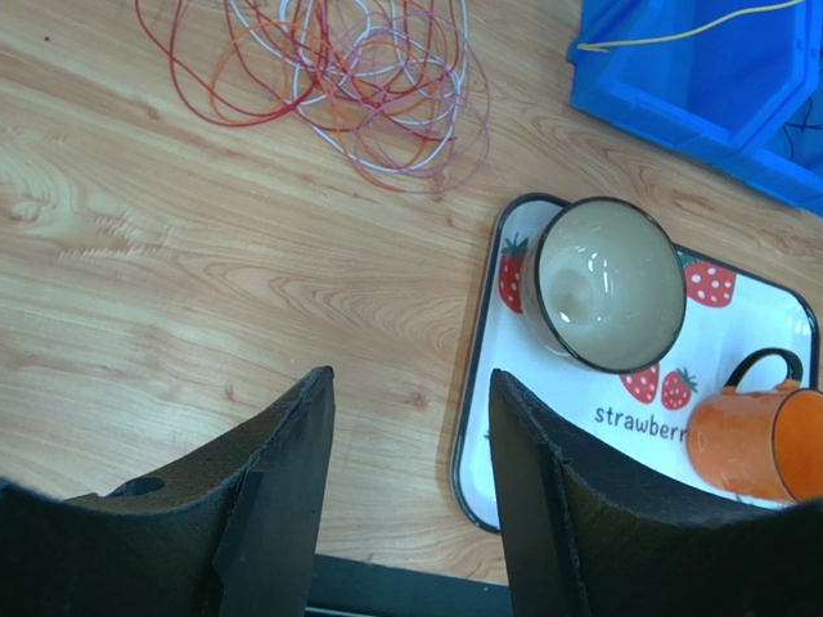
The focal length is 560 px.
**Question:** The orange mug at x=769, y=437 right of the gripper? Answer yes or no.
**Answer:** Yes

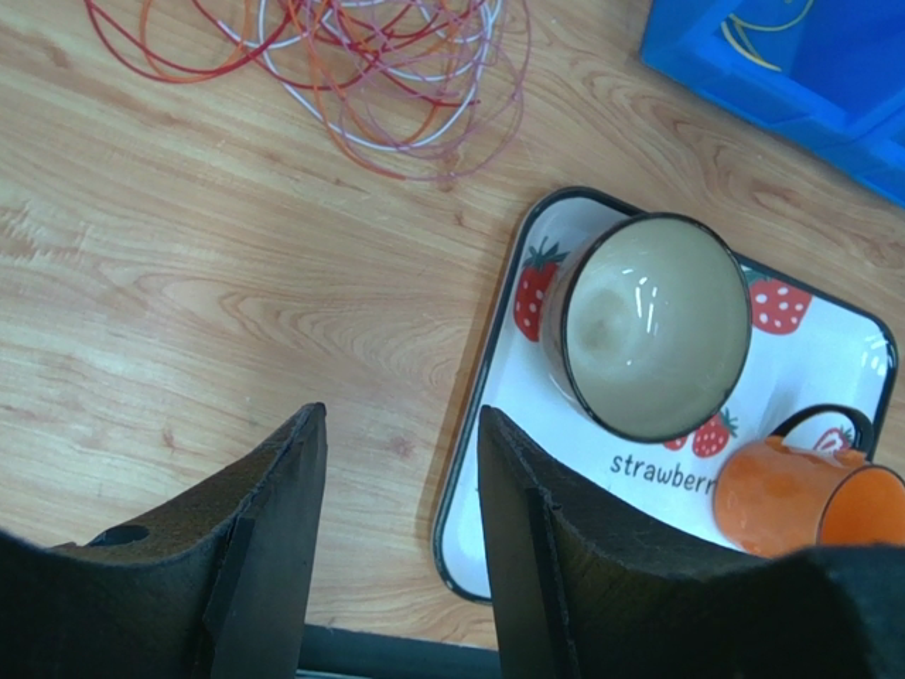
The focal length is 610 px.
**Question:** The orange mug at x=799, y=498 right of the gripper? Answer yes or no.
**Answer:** Yes

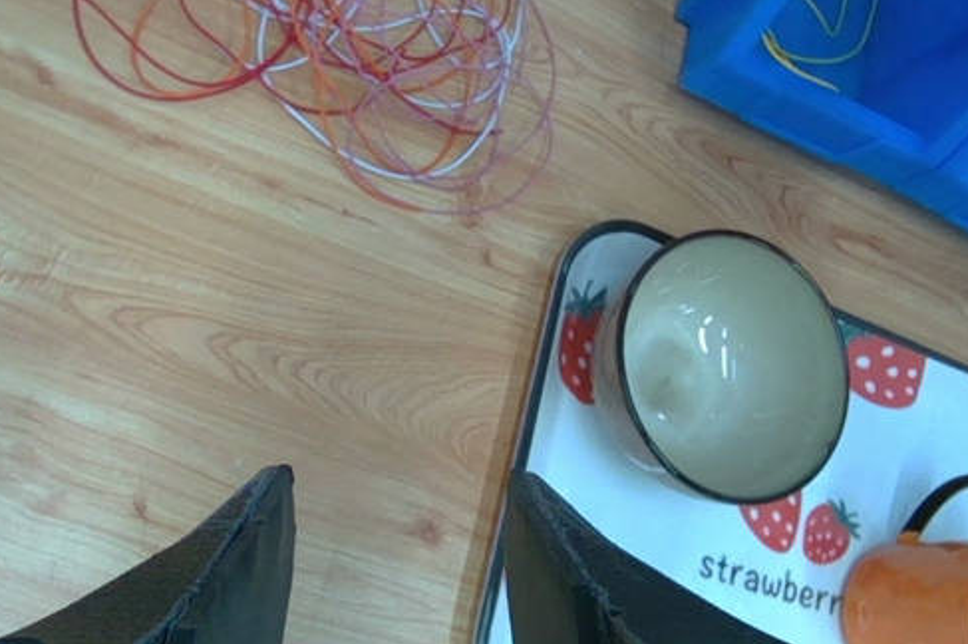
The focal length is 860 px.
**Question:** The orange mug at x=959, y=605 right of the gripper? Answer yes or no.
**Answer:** Yes

